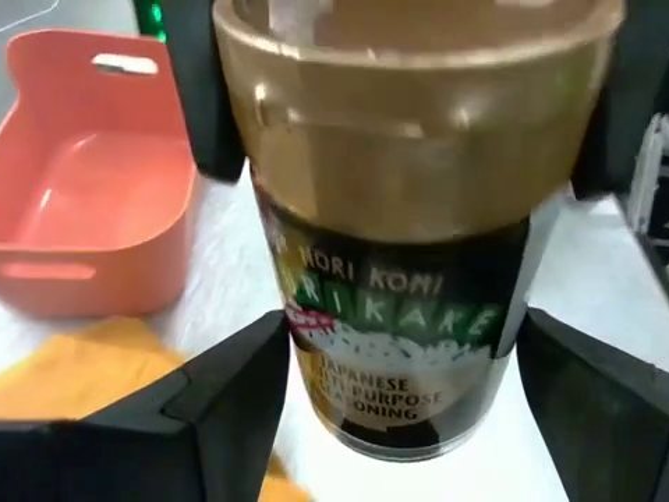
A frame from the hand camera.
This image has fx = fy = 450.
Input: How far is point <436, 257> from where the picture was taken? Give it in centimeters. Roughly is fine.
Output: The camera is 7 centimeters from point <436, 257>.
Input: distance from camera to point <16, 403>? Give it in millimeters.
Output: 310 millimeters from the camera.
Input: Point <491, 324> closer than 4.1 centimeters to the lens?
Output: nope
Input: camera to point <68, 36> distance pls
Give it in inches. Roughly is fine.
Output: The camera is 18 inches from point <68, 36>.
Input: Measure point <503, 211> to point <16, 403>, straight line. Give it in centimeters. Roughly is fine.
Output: Estimated: 36 centimeters.
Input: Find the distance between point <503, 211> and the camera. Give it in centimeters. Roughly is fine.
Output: I'd say 6 centimeters.
